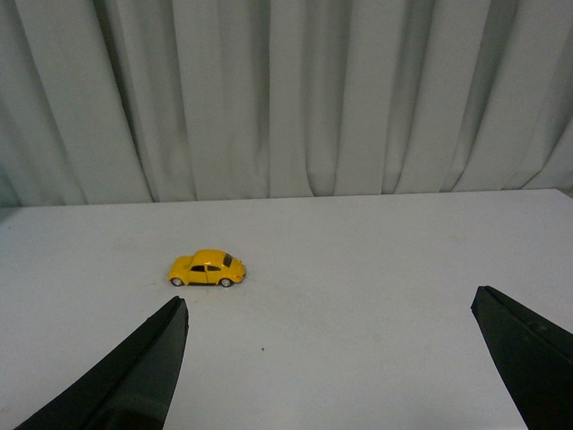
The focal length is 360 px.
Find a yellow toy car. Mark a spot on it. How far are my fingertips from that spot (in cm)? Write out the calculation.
Where the fingertips would meet: at (314, 299), depth: about 10.0 cm
Yellow toy car: at (211, 266), depth: about 46.5 cm
Forward = object depth - fingertip depth = 46.5 - 10.0 = 36.5 cm
Right of the fingertips: about -10.6 cm
Down from the fingertips: about 3.9 cm
Distance = sqrt(forward^2 + right^2 + down^2) = sqrt(36.5^2 + (-10.6)^2 + 3.9^2) = 38.2 cm
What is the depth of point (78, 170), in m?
0.605
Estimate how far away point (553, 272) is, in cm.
52.3
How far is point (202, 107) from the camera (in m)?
0.559
